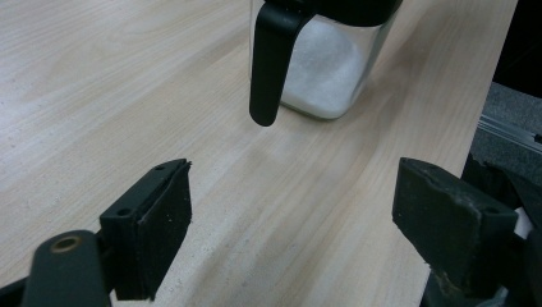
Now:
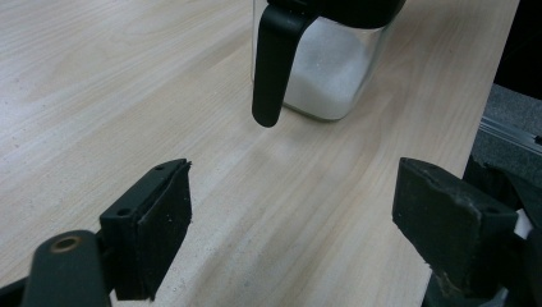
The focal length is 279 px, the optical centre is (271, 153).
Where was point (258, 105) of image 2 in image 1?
[255, 104]
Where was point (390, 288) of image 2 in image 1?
[388, 287]
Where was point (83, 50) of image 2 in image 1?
[80, 49]
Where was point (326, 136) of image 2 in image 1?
[324, 135]
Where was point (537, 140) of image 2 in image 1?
[537, 138]
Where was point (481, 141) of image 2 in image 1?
[480, 139]
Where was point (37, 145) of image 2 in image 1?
[34, 145]
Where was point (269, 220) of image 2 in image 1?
[266, 220]
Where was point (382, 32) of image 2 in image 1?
[380, 30]
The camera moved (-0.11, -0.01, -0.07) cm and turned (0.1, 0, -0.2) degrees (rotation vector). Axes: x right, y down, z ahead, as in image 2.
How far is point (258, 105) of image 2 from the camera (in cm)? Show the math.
In image 1: (255, 104)
Lens distortion: small
Corrected for the turn = (255, 104) rotated by (-0.1, 0, 0.2) degrees = (255, 104)
Disparity in x = 255 - 258 = -3 px, too small to triangulate
Depth by eye ≈ 14.2 cm
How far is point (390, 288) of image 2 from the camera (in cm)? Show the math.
In image 1: (388, 287)
Lens distortion: small
Corrected for the turn = (388, 287) rotated by (-0.1, 0, 0.2) degrees = (388, 288)
Disparity in x = 388 - 390 = -2 px, too small to triangulate
Depth by eye ≈ 12.6 cm
